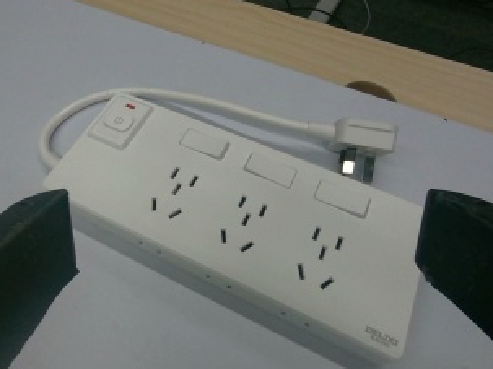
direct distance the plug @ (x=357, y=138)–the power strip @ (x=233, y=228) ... 93 millimeters
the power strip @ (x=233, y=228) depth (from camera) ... 194 millimeters
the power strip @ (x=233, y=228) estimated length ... 211 millimeters
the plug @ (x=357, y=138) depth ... 212 millimeters
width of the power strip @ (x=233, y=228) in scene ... 88 millimeters
